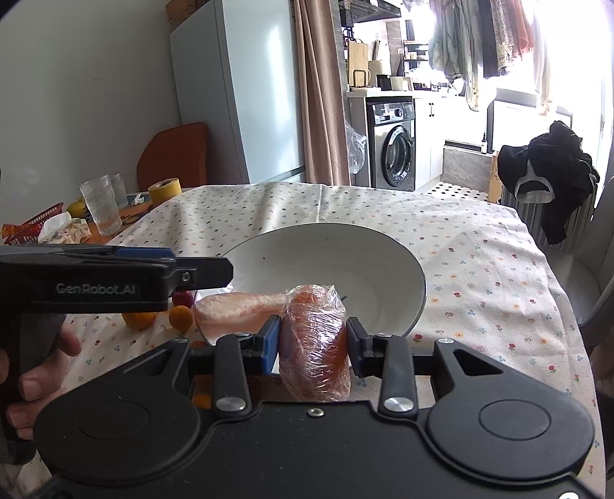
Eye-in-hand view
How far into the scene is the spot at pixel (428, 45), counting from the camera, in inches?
Approximately 59.7 inches.
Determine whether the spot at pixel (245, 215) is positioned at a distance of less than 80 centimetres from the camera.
Yes
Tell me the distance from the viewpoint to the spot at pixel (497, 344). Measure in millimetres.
Its depth is about 200 millimetres.
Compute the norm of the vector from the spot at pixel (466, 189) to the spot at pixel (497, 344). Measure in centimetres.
260.2 centimetres
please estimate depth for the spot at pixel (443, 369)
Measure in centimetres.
About 7.2 centimetres.
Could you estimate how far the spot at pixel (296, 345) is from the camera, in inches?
It's about 4.7 inches away.
